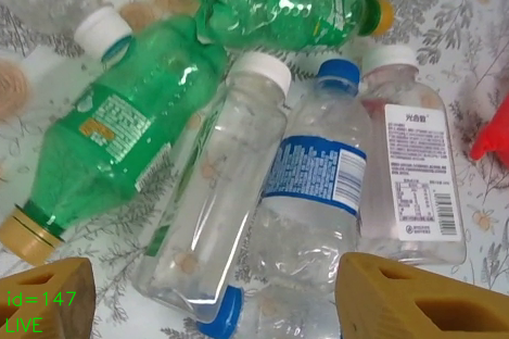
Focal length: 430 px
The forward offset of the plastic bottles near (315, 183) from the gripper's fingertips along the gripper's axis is 14.4 cm.
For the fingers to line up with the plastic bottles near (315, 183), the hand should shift 6.1 cm right.
